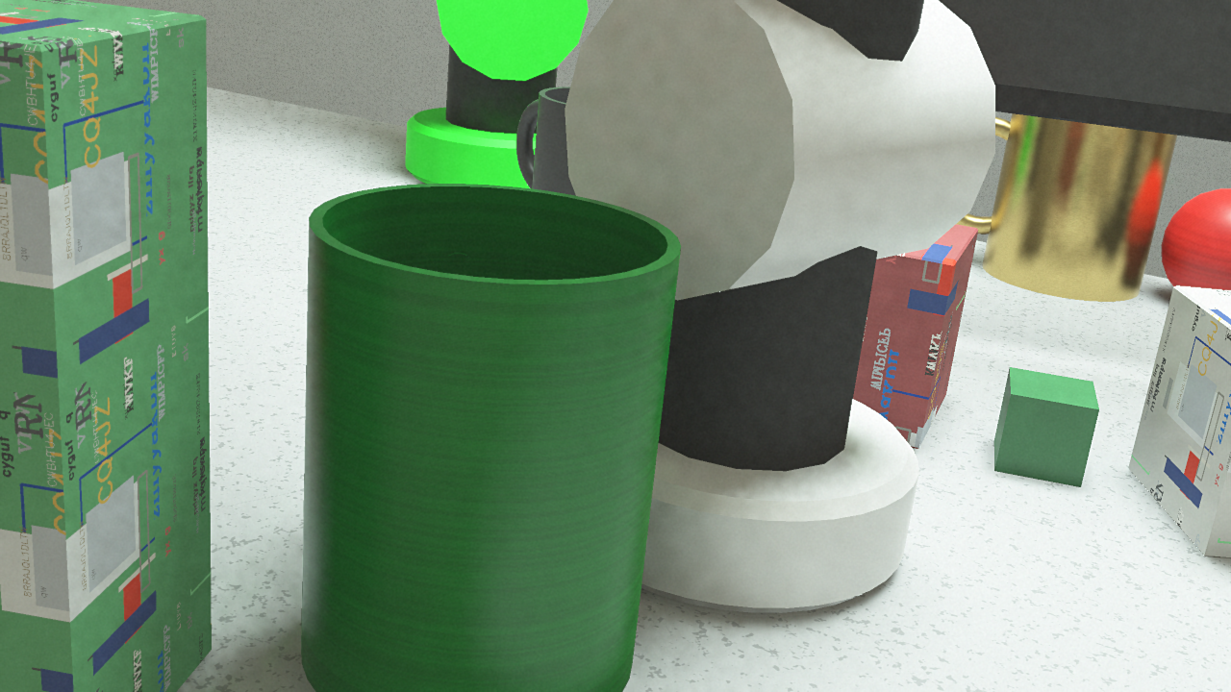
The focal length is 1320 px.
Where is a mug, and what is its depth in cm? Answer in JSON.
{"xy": [480, 437], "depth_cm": 27.5}
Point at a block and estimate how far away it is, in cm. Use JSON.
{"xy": [1045, 427], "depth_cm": 47.0}
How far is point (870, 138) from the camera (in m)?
0.34
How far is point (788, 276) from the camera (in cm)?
35.5
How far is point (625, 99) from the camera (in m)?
0.35
